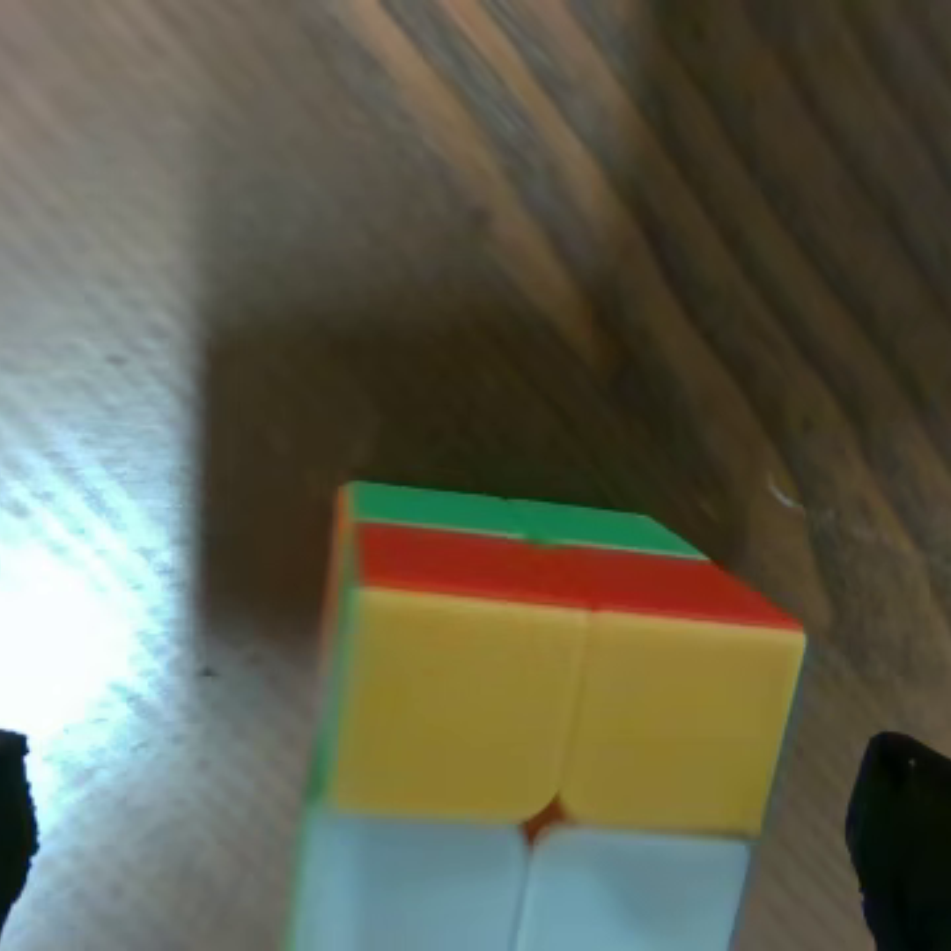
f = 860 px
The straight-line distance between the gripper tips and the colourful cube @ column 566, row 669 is 0.9 inches.
